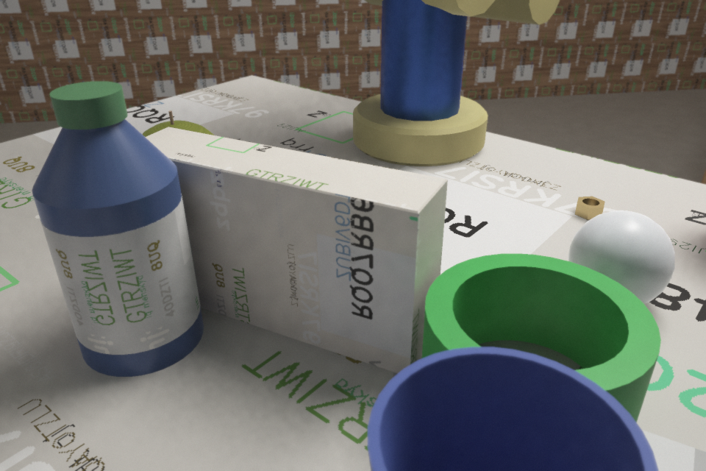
The depth of the ball at (626, 252) is 316 millimeters.
The z-distance from the camera to the bottle at (118, 236) is 263 millimeters.
The camera sees the nut at (589, 207) at a depth of 441 millimeters.
Point (98, 206) appears at a camera distance of 255 millimeters.
Taking point (268, 268) as the reference, point (579, 177) is farther away by 202 millimeters.
The box at (311, 243) has a depth from the camera of 288 millimeters.
